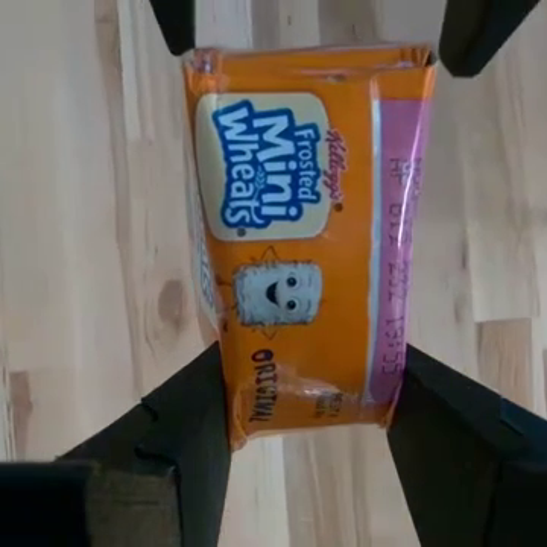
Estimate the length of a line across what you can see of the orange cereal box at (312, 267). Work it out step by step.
Real size ≈ 6.5 cm
Edges: (308, 49), (315, 425)
Apparent size = √((315 - 308)² + (425 - 49)²) = 376 px
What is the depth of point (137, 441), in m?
0.06
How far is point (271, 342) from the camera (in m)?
0.08
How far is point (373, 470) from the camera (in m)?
0.33
